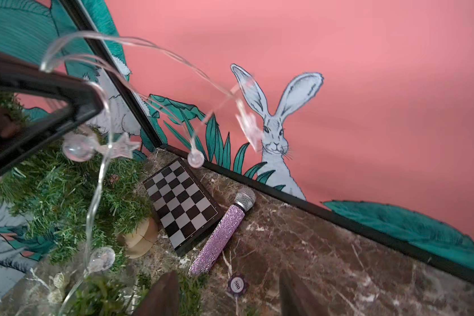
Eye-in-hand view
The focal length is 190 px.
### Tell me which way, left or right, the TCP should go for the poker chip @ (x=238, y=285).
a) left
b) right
b)

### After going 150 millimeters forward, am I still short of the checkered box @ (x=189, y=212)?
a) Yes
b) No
a)

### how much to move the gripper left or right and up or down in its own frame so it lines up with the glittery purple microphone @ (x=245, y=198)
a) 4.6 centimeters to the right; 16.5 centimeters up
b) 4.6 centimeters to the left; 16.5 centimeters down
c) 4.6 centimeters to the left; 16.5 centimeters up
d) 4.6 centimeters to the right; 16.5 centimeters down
d)

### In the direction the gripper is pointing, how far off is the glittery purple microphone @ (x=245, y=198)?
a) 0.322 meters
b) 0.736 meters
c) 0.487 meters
a)

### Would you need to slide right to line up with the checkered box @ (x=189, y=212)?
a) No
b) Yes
a)

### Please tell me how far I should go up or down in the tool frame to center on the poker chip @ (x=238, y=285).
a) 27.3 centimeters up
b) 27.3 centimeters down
b)

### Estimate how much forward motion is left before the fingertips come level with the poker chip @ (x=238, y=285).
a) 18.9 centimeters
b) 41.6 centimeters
a)

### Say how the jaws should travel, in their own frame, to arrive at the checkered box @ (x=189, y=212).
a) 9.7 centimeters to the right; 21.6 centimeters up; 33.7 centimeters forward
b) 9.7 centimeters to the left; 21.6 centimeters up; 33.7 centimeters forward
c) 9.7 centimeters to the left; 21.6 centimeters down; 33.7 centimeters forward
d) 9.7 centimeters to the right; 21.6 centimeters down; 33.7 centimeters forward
c)

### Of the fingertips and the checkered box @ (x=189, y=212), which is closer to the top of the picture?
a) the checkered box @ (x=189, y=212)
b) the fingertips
a)

